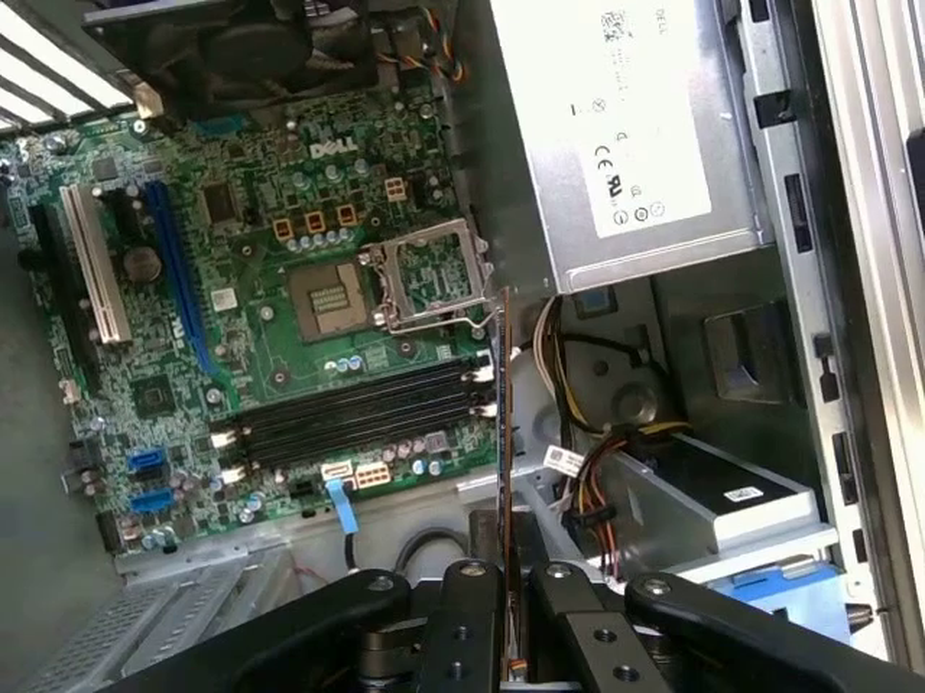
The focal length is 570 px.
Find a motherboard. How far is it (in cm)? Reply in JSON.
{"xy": [257, 280], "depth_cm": 32.7}
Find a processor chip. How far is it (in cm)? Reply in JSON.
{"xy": [325, 292], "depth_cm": 32.9}
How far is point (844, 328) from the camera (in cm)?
19.6
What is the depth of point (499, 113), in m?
0.22
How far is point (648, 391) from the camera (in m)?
0.36
